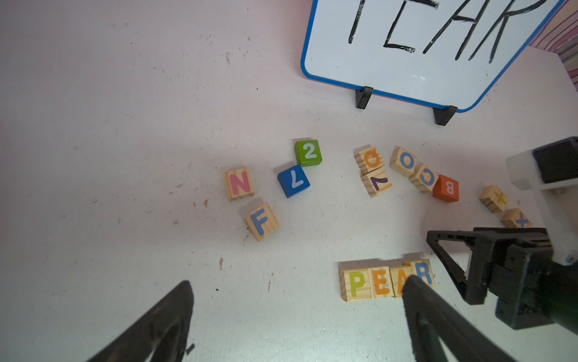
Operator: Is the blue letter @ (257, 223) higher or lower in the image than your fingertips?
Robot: higher
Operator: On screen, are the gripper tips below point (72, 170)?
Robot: yes
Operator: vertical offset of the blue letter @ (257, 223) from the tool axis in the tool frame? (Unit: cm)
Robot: 5.2 cm down
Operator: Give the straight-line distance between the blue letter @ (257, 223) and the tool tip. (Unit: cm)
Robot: roughly 12.9 cm
